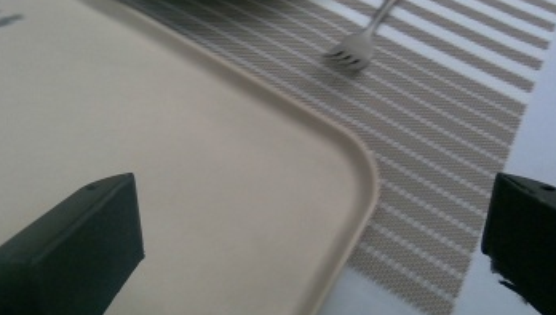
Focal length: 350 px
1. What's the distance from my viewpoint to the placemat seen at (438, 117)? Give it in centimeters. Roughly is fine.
I'd estimate 21 cm.
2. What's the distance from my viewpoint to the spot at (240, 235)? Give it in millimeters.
Maybe 169 mm.
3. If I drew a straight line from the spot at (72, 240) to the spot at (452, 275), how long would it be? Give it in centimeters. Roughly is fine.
About 17 cm, straight-line.
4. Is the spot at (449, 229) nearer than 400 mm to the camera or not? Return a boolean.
true
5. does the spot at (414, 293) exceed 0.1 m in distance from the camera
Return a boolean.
true
